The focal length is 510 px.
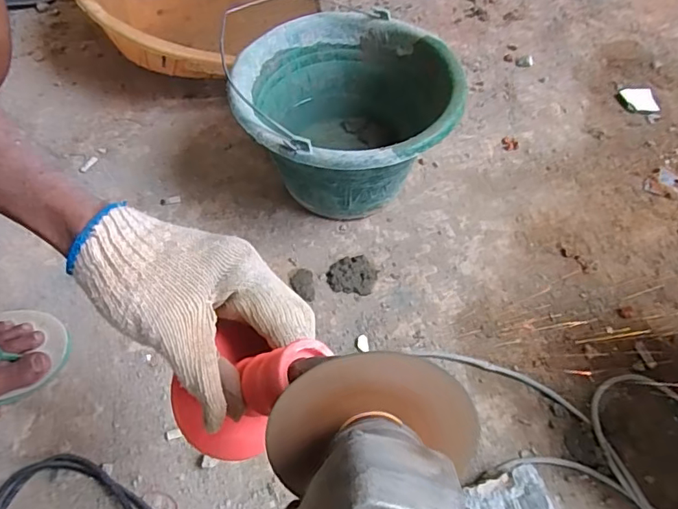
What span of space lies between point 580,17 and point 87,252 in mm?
931

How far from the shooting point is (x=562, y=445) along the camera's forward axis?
0.543m

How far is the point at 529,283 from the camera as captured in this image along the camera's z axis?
646 mm

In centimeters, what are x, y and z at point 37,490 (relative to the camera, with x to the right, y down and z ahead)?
(-29.4, 22.9, 48.3)

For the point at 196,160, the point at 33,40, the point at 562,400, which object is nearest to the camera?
the point at 562,400

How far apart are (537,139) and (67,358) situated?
0.691 meters

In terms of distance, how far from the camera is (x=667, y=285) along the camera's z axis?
2.126ft

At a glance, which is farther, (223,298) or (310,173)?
(310,173)

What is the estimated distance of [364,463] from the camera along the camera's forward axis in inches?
7.17

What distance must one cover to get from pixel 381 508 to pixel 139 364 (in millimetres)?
458

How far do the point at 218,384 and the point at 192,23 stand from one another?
0.802 metres

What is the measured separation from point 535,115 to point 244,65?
1.494 feet

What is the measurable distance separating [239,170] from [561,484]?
20.86 inches

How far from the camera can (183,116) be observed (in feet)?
2.514

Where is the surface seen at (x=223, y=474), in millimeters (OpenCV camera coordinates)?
(-117, 220, 513)

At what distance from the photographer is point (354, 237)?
26.18 inches

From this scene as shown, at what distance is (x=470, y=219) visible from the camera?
69.1 cm

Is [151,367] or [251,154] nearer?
[151,367]

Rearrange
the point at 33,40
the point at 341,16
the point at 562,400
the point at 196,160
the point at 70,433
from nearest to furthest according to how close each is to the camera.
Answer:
1. the point at 70,433
2. the point at 562,400
3. the point at 341,16
4. the point at 196,160
5. the point at 33,40

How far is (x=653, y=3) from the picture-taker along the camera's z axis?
936 millimetres

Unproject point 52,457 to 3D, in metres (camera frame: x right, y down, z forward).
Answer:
(-0.285, 0.201, 0.496)

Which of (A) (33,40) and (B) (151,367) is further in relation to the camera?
(A) (33,40)

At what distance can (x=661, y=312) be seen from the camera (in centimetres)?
62.7
